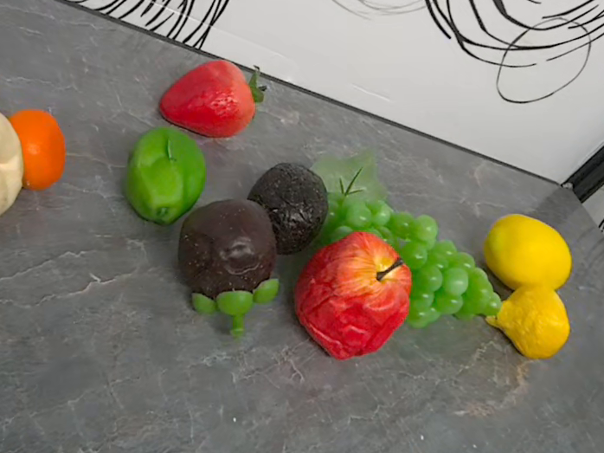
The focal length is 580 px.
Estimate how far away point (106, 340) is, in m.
0.310
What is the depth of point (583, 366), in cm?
53.2
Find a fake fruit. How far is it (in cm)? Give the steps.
Pixel: (351, 294)
Opposite edges: (312, 340), (393, 250)
Size in the image = √((393 - 312)² + (340 - 250)²) = 121 px
Real size ≈ 7.4 cm
Depth = focal length · real size / size in the image = 580 · 7.4 / 121 = 35.5 cm
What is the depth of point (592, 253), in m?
0.718
